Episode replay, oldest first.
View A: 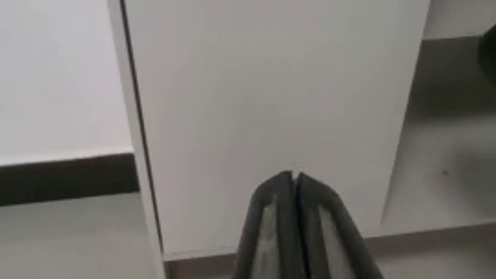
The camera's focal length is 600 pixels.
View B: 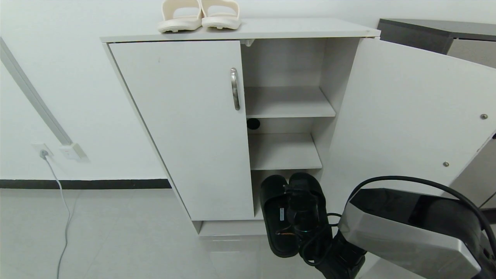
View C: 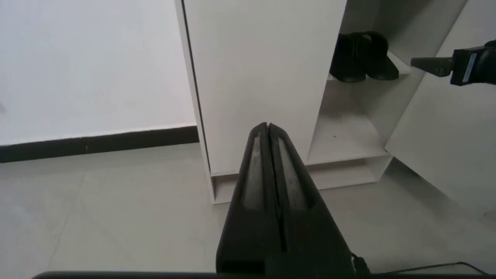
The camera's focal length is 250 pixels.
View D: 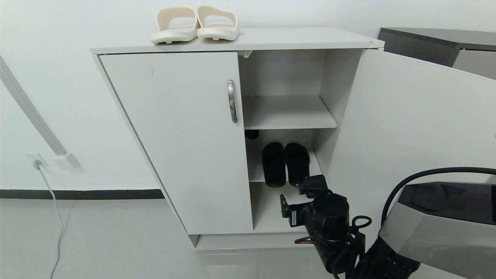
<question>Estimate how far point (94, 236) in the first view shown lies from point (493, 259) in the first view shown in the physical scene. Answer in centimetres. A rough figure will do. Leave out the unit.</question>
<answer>42</answer>
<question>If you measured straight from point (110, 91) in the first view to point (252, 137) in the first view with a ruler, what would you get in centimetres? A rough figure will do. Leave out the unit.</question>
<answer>25</answer>
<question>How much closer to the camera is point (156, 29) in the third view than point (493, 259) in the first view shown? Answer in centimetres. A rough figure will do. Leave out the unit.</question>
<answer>14</answer>
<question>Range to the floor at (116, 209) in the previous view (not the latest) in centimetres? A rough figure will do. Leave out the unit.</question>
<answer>54</answer>
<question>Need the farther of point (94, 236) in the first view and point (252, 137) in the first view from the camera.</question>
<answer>point (94, 236) in the first view</answer>
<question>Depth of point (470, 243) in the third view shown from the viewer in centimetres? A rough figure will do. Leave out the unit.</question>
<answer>51</answer>
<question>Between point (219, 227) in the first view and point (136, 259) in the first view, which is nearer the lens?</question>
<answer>point (219, 227) in the first view</answer>
